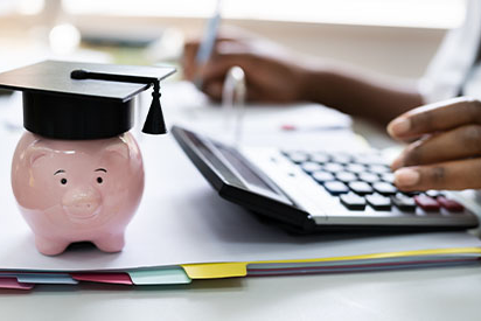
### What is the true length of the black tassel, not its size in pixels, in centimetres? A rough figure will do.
Judging from the image, the black tassel is about 3 cm long.

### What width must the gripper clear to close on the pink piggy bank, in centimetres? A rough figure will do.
To grasp the pink piggy bank, the gripper must open about 7 cm.

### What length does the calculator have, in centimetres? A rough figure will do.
The overall length of the calculator works out to 19 cm.

